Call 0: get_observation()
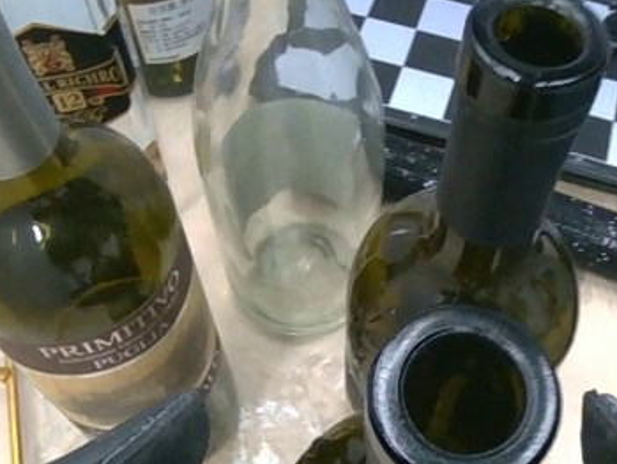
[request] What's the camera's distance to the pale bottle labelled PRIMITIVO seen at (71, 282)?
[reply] That's 23.5 centimetres.
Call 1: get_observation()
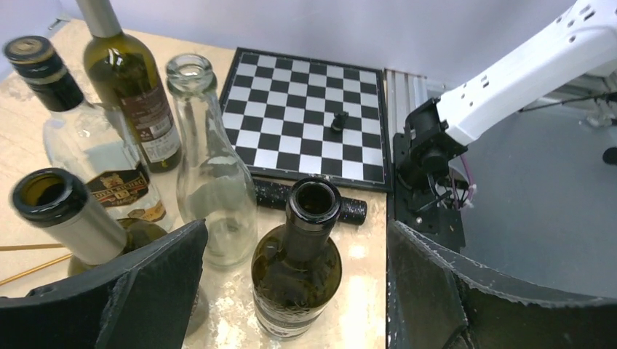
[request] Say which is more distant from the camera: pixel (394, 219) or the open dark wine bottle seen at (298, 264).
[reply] The farther one is pixel (394, 219).
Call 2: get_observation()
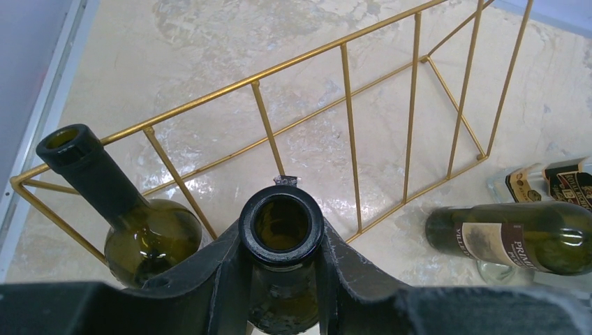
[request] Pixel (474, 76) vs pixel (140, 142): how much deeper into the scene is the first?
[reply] Pixel (474, 76) is 12.9 centimetres farther back.
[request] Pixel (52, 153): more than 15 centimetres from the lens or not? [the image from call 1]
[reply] Yes
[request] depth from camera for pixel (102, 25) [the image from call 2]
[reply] It's about 41.5 centimetres away.
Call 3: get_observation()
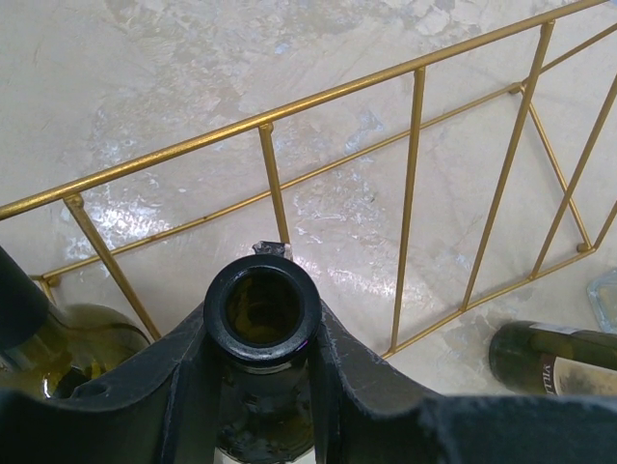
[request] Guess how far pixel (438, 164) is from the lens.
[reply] Around 43.9 centimetres.
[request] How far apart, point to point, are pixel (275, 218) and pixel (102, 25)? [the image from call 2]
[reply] Approximately 45.5 centimetres.
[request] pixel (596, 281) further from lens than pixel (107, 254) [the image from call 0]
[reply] Yes
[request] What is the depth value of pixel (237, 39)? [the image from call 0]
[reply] Close to 27.6 centimetres.
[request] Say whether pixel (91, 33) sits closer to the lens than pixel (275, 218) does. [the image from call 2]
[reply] No
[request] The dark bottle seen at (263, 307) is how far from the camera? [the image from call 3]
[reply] 12.2 centimetres or so.
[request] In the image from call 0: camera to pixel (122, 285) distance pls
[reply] It's 24.4 centimetres away.
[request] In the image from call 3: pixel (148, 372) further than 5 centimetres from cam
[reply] Yes
